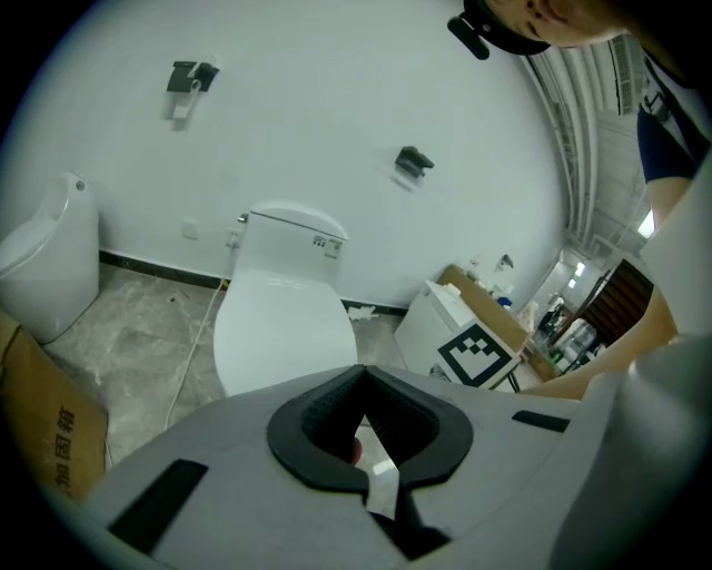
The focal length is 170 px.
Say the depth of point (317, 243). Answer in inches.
23.5 inches
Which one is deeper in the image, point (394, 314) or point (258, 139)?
point (394, 314)
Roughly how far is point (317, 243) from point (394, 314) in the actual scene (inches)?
43.3 inches
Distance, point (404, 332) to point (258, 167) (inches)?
51.2 inches
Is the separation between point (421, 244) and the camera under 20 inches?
no
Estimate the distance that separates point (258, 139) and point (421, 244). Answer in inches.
43.5 inches
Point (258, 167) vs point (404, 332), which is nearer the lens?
point (258, 167)
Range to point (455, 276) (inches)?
49.6 inches
